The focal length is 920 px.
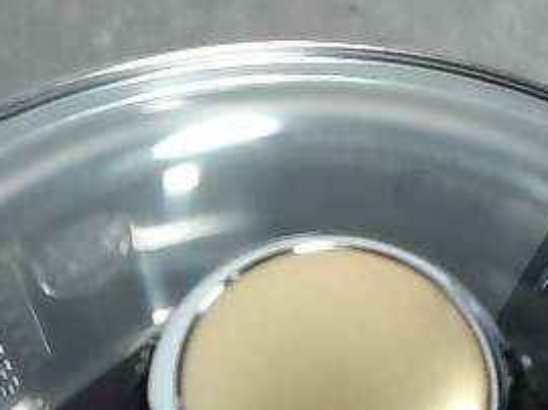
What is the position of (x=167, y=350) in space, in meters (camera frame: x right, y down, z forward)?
(-0.012, 0.017, 0.110)

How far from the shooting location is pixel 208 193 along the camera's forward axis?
0.19 meters

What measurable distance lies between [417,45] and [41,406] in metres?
0.30

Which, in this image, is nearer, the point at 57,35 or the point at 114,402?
the point at 114,402

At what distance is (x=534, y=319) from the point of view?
18.4 cm

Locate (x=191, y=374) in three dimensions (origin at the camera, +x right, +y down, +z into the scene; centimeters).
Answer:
(-0.9, 1.9, 10.7)

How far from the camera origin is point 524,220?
0.616 ft

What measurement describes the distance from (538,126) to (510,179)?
0.042ft

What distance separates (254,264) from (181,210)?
7.9 cm

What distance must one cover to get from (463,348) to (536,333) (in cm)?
8.2

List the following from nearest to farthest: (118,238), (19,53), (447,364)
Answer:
(447,364)
(118,238)
(19,53)

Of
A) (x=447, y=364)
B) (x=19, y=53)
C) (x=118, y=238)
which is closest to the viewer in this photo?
(x=447, y=364)

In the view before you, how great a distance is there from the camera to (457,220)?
191mm

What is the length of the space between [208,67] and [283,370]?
0.346ft

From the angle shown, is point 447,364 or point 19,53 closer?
point 447,364

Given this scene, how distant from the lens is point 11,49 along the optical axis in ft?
1.44

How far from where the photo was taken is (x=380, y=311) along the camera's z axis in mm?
111

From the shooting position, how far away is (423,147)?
0.633ft

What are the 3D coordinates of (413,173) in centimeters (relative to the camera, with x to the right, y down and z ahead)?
(2.9, -0.7, 19.3)

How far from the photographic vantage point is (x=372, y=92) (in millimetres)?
197

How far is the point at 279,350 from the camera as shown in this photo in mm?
108

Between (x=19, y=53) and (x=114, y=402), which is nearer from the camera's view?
(x=114, y=402)
